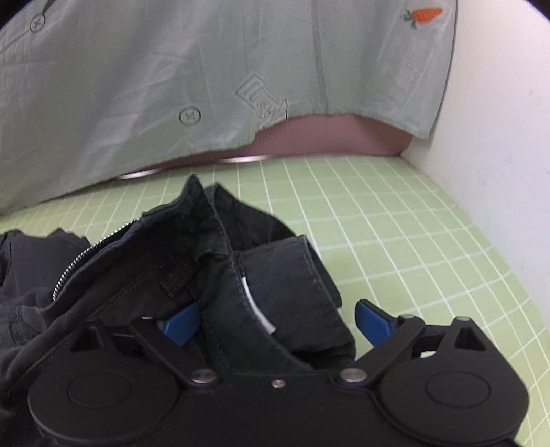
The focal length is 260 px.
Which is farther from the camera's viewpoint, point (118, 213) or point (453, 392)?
point (118, 213)

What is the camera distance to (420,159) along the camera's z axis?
40.2 centimetres

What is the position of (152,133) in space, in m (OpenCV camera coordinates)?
(-0.180, -0.148, 0.304)

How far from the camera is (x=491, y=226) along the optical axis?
26.4cm

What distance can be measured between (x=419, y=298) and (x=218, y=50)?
355 mm

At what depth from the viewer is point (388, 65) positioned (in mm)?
320

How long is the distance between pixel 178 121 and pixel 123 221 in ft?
0.507

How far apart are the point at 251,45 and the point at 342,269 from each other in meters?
0.284

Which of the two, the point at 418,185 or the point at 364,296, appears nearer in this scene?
the point at 364,296

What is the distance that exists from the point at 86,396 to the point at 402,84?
47.4cm

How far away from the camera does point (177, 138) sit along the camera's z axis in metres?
0.320

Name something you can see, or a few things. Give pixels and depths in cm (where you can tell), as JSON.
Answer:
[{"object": "carrot emblem", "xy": [424, 14]}, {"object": "pale sheet", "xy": [171, 86], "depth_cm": 26.3}]

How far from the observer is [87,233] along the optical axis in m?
0.282

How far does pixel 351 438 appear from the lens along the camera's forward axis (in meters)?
0.036

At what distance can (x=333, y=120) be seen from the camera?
1.348ft

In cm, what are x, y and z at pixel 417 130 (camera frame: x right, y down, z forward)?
(22.7, -18.0, 35.2)

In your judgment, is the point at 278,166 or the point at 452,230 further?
the point at 278,166

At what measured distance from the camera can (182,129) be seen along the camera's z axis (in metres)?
0.311
